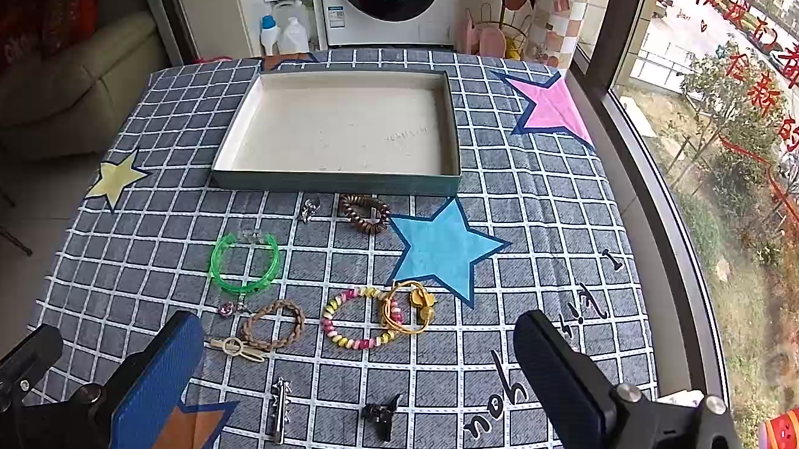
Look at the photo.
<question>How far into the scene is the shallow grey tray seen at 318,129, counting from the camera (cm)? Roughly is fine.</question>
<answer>49</answer>
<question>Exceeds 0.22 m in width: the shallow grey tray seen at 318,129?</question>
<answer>yes</answer>
